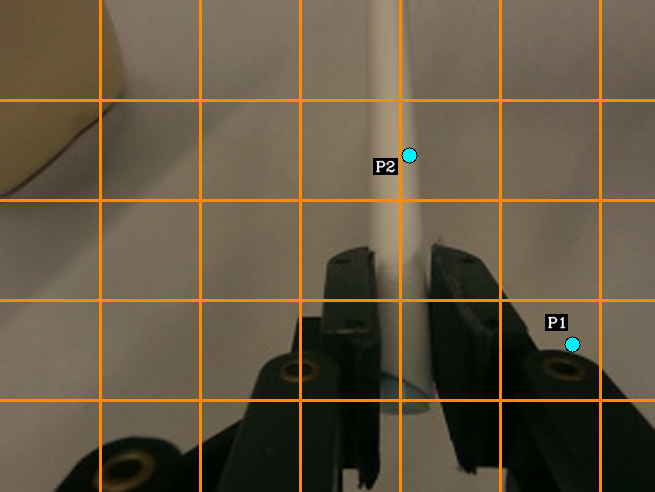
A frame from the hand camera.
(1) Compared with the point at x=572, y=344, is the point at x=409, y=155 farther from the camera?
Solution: No.
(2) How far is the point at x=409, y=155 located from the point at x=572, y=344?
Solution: 11.5 cm.
